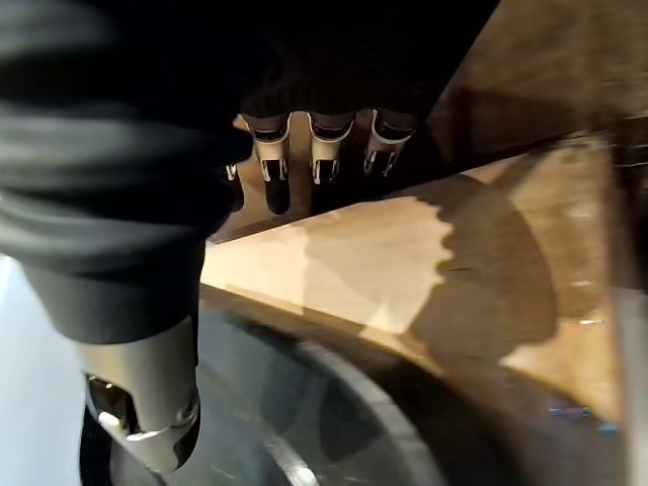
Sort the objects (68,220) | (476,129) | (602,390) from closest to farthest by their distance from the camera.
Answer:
(68,220) → (602,390) → (476,129)

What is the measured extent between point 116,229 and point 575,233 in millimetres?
102

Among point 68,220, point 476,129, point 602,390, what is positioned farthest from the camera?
point 476,129

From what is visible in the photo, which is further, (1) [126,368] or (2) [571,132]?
(2) [571,132]

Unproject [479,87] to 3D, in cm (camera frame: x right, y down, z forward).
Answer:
(4.8, -4.8, 9.0)

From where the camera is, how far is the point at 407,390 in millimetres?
85

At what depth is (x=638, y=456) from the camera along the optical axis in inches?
2.50

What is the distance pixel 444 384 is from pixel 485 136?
77mm

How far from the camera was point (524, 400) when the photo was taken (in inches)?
3.13

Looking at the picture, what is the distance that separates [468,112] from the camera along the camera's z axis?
0.10 meters

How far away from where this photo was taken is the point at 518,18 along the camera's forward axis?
0.236 ft

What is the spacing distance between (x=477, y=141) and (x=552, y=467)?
9.1 centimetres

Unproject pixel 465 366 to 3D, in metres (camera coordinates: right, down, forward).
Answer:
(0.044, 0.030, 0.090)

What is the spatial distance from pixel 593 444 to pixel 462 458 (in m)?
0.03

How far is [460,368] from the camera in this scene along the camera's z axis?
0.299ft

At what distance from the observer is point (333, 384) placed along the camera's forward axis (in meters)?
0.09

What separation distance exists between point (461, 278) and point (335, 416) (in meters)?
0.06

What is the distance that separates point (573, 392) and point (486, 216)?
0.05m

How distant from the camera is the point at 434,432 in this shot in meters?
0.08

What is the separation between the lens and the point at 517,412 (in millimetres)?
80

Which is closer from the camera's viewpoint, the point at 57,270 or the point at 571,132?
the point at 57,270

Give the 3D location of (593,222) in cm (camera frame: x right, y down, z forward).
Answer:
(7.0, -0.9, 7.8)
